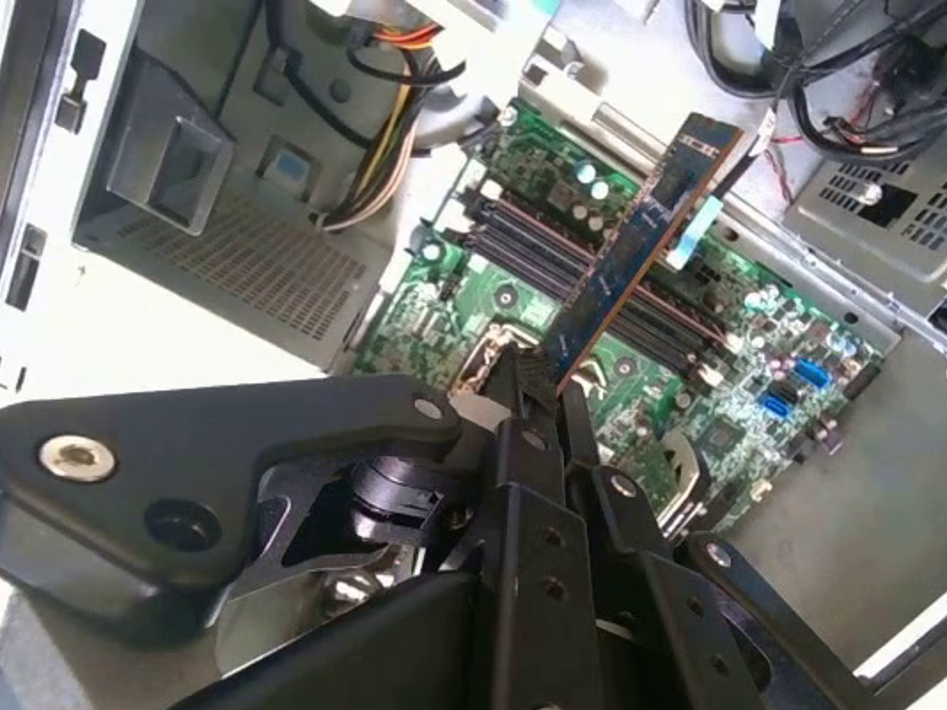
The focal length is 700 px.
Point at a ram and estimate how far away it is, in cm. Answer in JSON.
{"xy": [648, 240], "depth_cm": 14.5}
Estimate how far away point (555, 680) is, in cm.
7.0
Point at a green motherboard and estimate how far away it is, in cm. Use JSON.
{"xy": [749, 382], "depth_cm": 38.3}
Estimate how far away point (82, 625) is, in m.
0.064
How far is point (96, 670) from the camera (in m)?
0.062
